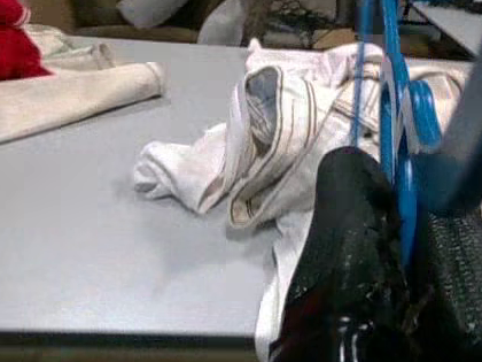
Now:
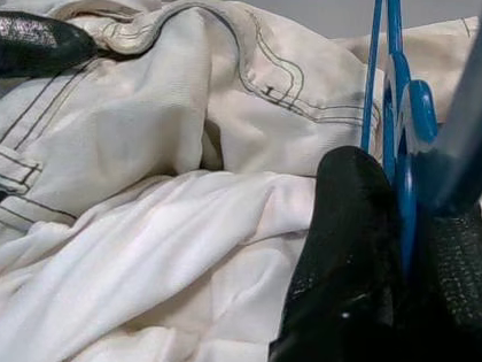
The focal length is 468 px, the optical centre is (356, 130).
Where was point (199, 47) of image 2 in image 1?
hidden
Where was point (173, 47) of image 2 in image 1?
hidden
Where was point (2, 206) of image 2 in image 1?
hidden
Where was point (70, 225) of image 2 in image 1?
hidden
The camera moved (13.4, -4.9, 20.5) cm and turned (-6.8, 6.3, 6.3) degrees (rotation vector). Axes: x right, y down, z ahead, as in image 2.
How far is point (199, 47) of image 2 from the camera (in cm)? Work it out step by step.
Match in image 1: hidden, so can't triangulate
Estimated depth ≈ 24.1 cm
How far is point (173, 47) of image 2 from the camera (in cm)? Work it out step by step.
Match in image 1: hidden, so can't triangulate
Estimated depth ≈ 23.5 cm
